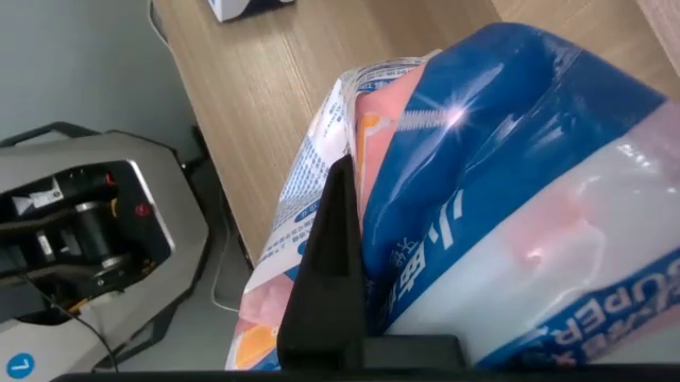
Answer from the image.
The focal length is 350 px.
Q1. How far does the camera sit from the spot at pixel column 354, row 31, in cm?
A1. Roughly 47.8 centimeters.

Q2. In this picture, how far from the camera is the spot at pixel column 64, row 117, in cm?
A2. 101.9 centimeters or so.

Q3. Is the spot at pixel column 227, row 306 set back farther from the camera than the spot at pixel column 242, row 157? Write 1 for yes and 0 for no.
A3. 1

